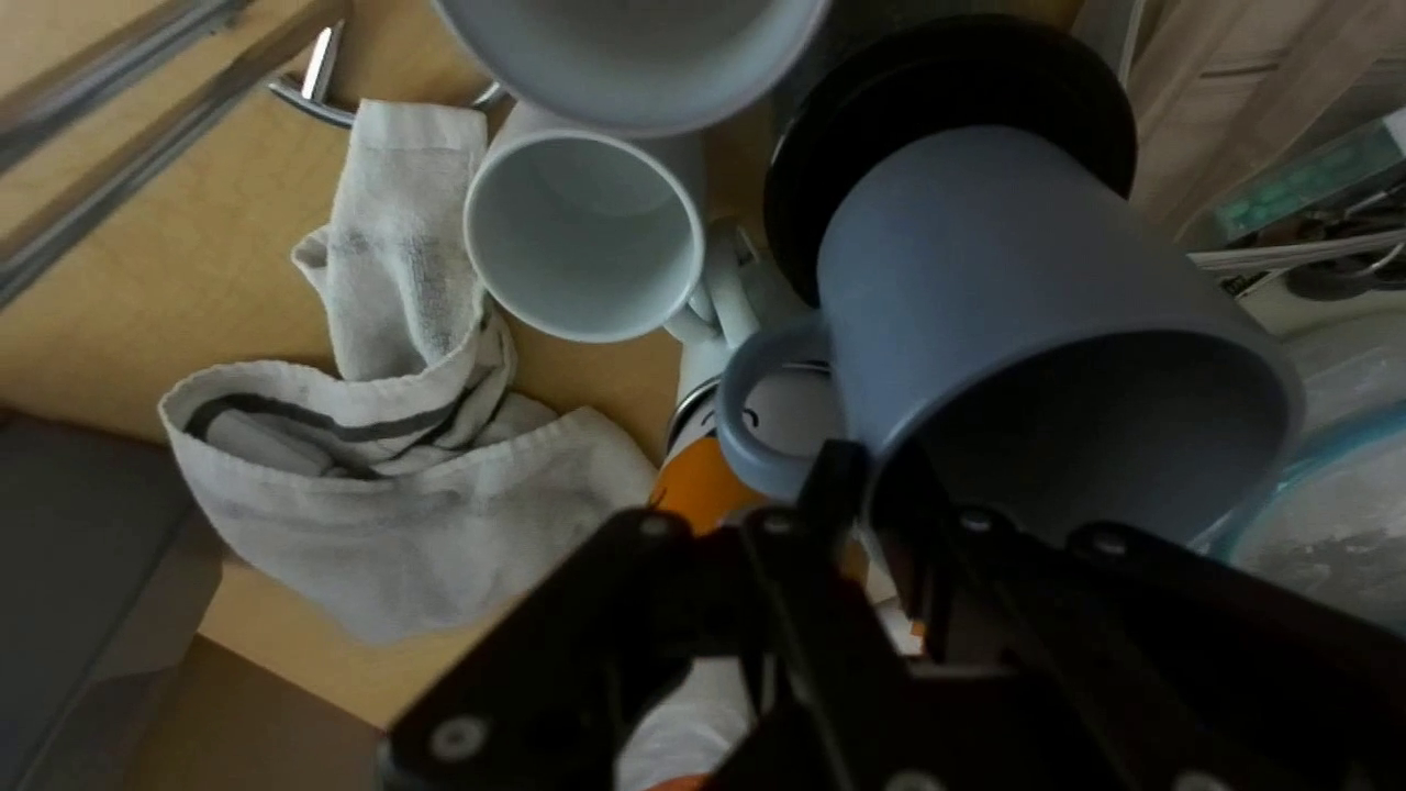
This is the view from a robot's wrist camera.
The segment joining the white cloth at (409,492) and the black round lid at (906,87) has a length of 30.8 cm.
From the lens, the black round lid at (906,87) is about 21.1 cm away.
